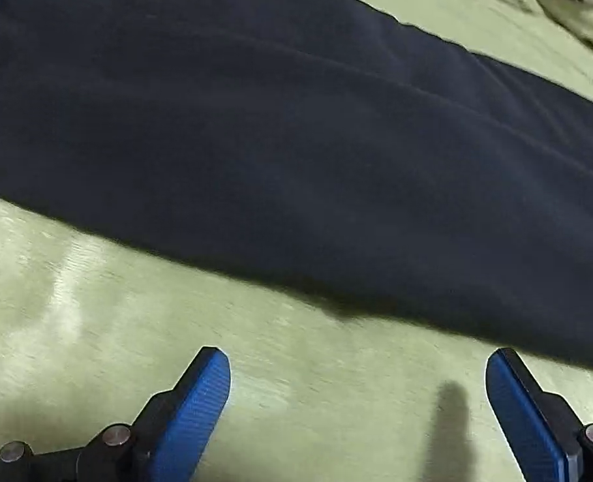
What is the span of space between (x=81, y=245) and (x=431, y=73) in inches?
9.80

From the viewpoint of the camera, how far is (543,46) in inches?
16.56

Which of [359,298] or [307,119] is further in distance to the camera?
[307,119]

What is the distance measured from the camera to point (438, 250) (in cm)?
14.5

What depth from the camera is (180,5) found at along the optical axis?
0.24 metres

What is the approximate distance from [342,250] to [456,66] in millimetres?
229

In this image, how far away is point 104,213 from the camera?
139 millimetres

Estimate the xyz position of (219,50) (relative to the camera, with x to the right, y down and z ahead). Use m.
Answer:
(-0.043, -0.099, 0.192)

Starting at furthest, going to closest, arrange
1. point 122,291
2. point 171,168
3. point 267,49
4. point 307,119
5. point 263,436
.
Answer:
point 267,49 > point 307,119 > point 171,168 > point 122,291 > point 263,436

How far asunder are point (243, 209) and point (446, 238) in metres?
0.08

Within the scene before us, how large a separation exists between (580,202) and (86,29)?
29.6 centimetres

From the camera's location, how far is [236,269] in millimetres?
138

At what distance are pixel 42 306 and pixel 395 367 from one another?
0.399 ft

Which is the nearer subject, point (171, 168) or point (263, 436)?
point (263, 436)

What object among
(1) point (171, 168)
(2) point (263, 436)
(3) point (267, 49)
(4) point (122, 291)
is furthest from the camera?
(3) point (267, 49)

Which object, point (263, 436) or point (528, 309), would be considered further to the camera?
point (528, 309)

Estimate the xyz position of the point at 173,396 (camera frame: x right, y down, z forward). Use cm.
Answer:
(-3.0, 3.6, 8.7)

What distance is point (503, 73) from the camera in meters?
0.30

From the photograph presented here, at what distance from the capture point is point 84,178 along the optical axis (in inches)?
5.63

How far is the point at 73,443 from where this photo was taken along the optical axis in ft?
0.30

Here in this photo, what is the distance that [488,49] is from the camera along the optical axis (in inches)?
13.49

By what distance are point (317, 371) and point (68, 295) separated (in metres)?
0.09

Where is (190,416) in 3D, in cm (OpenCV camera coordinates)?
(-2.6, 4.1, 8.6)
